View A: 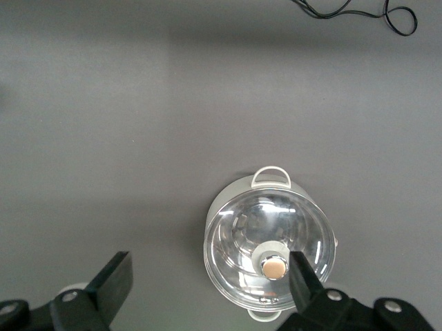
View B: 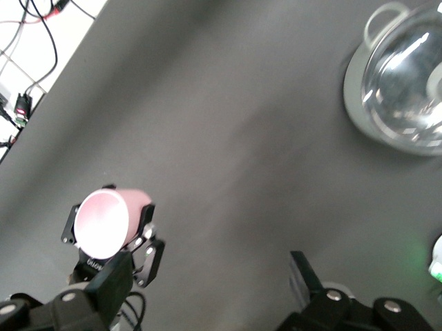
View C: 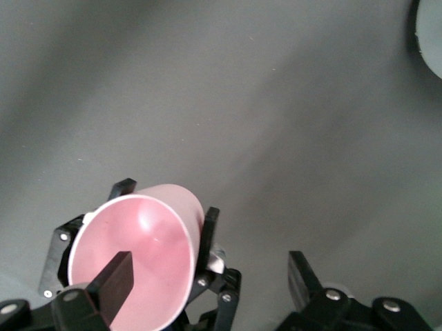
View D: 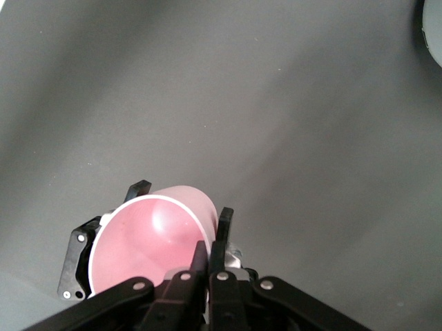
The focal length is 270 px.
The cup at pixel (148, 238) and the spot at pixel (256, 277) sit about 8.9 centimetres from each other.
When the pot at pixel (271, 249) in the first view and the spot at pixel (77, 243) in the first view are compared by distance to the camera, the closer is the pot at pixel (271, 249) in the first view.
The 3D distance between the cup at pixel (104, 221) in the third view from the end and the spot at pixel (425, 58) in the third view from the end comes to 63.8 centimetres.
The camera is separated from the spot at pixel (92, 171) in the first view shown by 59.9 centimetres.
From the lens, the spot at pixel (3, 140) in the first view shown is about 58.9 centimetres away.
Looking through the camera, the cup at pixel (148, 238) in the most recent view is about 21.0 centimetres away.
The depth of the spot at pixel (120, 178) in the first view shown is 60.1 centimetres.
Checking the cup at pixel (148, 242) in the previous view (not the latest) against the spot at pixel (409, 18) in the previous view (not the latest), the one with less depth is the cup at pixel (148, 242) in the previous view (not the latest).
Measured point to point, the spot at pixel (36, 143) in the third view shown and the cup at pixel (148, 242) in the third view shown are 43.5 centimetres apart.
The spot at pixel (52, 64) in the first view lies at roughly 56.6 centimetres from the camera.
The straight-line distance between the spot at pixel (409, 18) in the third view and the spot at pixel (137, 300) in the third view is 54.2 centimetres.
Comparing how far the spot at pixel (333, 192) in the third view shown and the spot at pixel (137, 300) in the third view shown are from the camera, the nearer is the spot at pixel (137, 300) in the third view shown.
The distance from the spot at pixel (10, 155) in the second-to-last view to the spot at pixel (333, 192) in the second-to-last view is 65.1 centimetres.
